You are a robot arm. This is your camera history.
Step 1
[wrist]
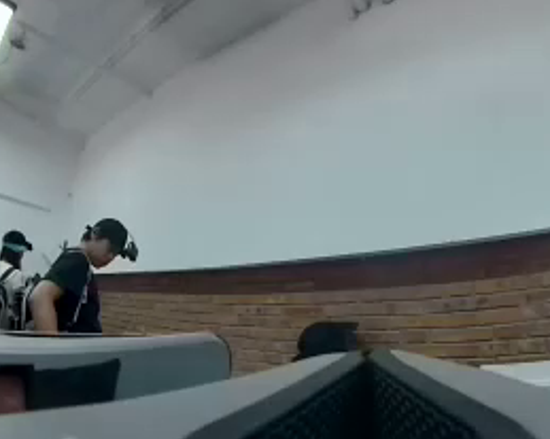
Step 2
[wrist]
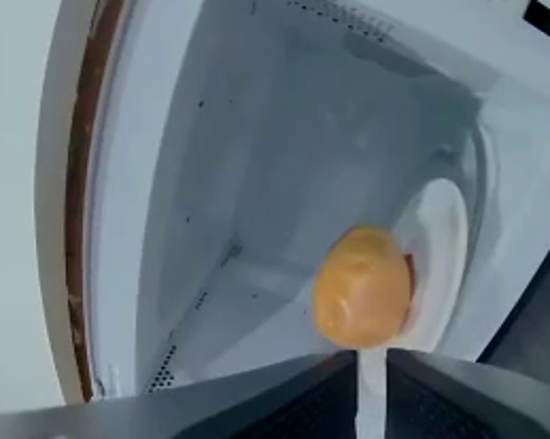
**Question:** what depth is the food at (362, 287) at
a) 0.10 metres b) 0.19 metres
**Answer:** b

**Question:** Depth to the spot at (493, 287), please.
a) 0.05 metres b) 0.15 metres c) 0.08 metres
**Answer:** b

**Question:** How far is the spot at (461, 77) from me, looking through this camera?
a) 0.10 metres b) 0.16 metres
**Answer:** b

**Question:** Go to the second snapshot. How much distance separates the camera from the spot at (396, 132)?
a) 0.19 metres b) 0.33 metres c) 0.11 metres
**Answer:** b

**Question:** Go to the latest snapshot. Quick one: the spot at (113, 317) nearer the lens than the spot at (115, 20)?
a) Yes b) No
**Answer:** a

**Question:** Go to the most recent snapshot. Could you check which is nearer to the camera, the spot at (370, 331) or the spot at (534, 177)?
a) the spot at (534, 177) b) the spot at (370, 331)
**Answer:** a

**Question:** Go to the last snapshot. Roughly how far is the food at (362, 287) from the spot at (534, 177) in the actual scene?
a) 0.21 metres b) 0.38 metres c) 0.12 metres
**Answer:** c

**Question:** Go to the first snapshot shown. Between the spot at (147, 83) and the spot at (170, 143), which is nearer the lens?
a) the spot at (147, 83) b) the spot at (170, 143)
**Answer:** b

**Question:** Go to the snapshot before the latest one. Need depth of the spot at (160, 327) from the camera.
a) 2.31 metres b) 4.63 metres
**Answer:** a

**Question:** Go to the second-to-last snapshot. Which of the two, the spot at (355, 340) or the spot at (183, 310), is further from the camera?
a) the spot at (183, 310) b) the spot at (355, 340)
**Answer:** a

